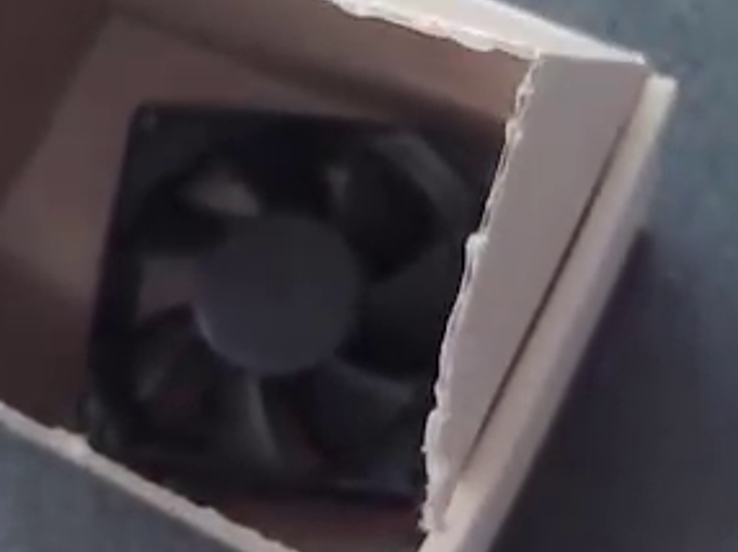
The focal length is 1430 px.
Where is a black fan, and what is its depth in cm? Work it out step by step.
Position in the image: (279, 277)
Endpoints: (239, 493), (318, 117)
Span in pixels = √((318 - 239)² + (493 - 117)²) = 384 px
Real span ≈ 9.3 cm
Distance = focal length · real span / span in pixels = 1430 · 9.3 / 384 = 34.6 cm
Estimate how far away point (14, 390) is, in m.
0.391
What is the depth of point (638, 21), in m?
0.387
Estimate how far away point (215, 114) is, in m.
0.353
